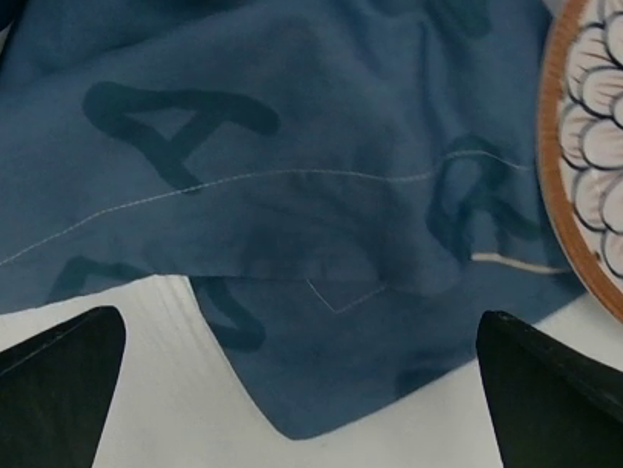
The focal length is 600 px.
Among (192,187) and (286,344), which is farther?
(286,344)

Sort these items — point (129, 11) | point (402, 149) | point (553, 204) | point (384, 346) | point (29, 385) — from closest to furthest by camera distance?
1. point (29, 385)
2. point (129, 11)
3. point (402, 149)
4. point (553, 204)
5. point (384, 346)

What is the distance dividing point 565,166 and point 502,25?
57 millimetres

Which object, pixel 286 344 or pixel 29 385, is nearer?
pixel 29 385

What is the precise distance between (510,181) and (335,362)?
0.105 meters

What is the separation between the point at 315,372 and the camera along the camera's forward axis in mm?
258

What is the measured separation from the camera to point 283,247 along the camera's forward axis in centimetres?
23.3

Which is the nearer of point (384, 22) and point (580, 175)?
point (384, 22)

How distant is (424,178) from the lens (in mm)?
202

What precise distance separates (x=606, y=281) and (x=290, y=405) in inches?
5.46

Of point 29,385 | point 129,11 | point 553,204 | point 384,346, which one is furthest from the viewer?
point 384,346

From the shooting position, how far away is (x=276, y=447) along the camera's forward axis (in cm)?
26.8

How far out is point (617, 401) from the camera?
0.085m

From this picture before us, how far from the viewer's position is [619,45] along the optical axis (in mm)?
228

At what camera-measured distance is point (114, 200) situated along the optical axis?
212mm

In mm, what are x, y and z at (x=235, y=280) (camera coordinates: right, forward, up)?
(-31, 249, -19)

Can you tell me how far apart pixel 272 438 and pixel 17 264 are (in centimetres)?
13.0

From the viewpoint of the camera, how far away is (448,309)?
25.3 centimetres

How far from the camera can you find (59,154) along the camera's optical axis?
0.616 ft

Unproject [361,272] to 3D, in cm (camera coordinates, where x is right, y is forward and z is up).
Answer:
(1.9, 23.0, -1.5)

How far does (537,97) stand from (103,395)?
0.172 meters

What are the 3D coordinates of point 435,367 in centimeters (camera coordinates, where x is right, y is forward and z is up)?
(5.3, 25.7, -5.8)

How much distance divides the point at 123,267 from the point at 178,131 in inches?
3.18
